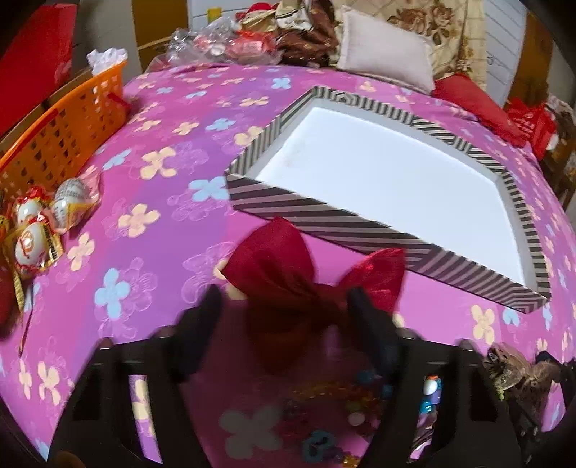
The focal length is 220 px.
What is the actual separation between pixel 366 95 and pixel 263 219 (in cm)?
38.4

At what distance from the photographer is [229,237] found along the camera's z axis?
0.529ft

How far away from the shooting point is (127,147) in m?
0.24

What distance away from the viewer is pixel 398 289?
4.86 inches

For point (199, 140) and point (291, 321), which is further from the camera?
point (199, 140)

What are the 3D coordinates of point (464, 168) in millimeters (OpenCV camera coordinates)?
(268, -101, 238)

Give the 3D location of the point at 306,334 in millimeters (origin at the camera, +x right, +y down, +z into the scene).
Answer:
(13, 58, 122)

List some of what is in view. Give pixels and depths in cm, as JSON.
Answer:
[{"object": "shiny red bow", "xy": [309, 277], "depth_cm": 13.0}, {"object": "striped box", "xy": [324, 219], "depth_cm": 14.0}]

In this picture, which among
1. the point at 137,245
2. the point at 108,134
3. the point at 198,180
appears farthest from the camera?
the point at 108,134

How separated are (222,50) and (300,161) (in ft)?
2.36

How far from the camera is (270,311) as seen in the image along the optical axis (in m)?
0.13

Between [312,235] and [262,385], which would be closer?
[262,385]

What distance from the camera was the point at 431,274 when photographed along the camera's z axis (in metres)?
0.14

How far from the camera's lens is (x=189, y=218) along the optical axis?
17.0 cm

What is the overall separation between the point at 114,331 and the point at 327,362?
0.14 m

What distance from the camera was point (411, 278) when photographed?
144 mm

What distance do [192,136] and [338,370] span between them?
29.0cm

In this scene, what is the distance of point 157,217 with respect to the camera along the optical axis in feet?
0.56
